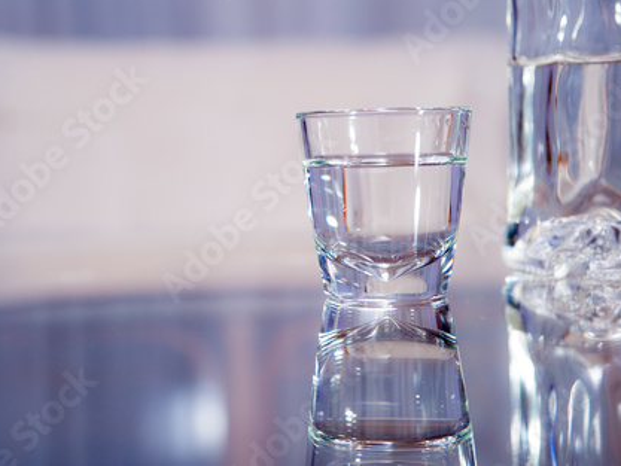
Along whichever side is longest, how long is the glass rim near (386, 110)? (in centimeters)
About 5.2 centimeters, I think.
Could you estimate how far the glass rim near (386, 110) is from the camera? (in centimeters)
38.8 centimeters from the camera.
